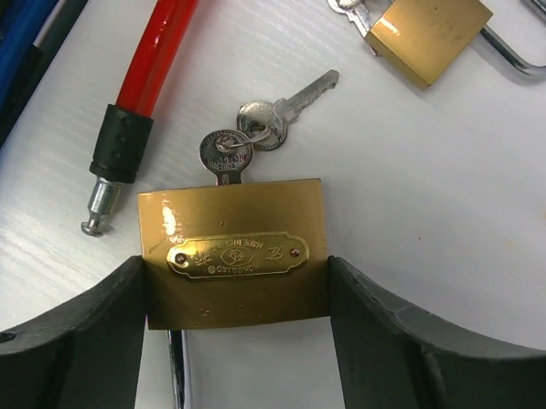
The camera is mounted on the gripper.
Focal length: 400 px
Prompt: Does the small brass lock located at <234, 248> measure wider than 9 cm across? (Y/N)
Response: N.

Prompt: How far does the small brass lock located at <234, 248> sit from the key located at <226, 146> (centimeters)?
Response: 4 cm.

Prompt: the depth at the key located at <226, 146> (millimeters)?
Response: 148 mm.

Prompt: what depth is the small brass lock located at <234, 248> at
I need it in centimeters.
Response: 13 cm.

